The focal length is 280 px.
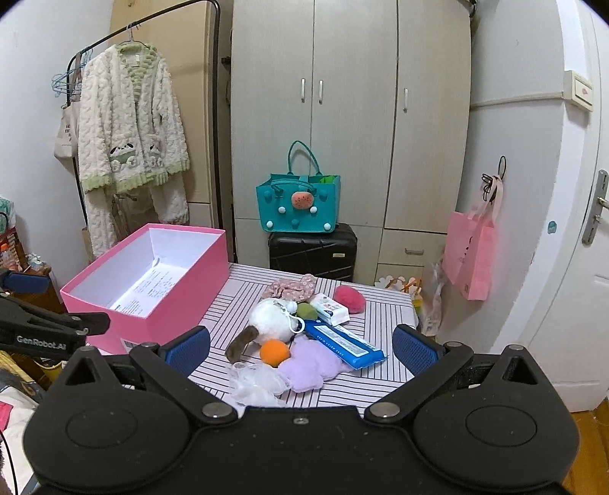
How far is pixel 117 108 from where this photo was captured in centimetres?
81.7

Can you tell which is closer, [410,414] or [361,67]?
[410,414]

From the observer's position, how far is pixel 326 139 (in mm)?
1113

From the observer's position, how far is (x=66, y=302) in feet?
1.12

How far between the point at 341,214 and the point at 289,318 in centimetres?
92.8

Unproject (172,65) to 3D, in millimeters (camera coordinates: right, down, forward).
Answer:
(-645, -999, 1059)

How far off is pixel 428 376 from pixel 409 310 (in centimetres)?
49.7

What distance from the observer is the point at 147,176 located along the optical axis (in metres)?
1.05

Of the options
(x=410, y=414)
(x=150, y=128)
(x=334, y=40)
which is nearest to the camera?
(x=410, y=414)

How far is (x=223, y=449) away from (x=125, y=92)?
4.137 ft

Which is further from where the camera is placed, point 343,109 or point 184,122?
point 184,122

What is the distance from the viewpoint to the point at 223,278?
57.7 cm

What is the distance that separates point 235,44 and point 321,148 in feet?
2.04

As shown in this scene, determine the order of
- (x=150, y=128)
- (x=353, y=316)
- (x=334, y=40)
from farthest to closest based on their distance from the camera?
(x=150, y=128), (x=334, y=40), (x=353, y=316)

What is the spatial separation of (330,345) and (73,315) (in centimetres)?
32.8

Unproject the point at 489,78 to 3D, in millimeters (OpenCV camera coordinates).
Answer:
(776, -760, 776)

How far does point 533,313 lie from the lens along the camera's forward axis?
64.8cm

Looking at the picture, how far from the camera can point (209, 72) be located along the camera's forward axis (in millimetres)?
1101

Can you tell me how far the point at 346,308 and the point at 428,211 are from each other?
0.96 m

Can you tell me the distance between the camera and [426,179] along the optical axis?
114.6 cm

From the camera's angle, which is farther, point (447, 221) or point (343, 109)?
point (447, 221)

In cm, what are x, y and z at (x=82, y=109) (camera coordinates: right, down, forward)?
(-81.9, -58.1, 70.8)

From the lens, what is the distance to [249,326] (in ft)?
1.30
